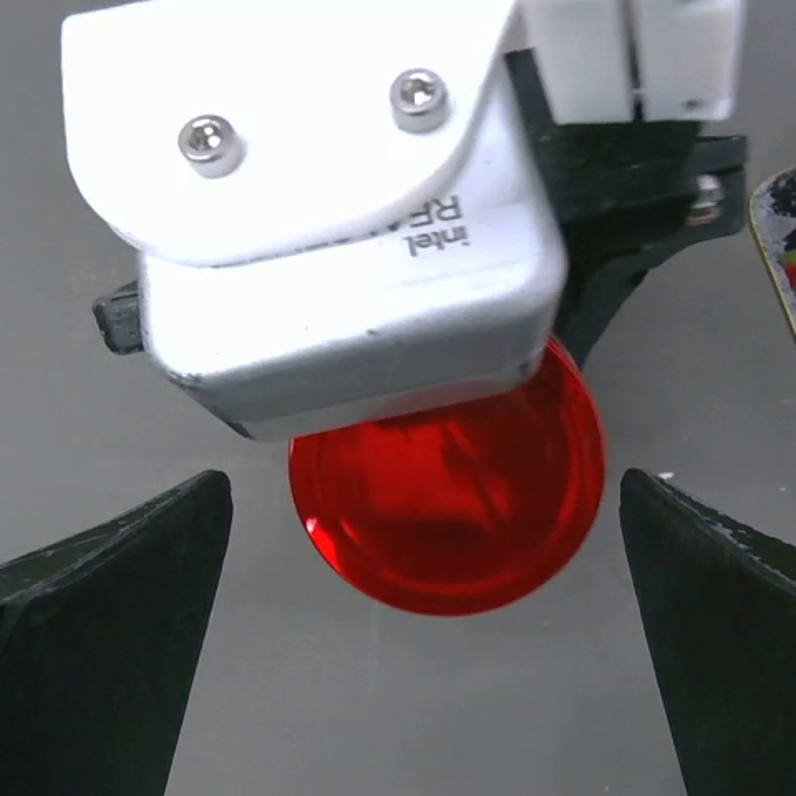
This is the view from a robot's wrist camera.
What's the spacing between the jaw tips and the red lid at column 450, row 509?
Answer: 1.7cm.
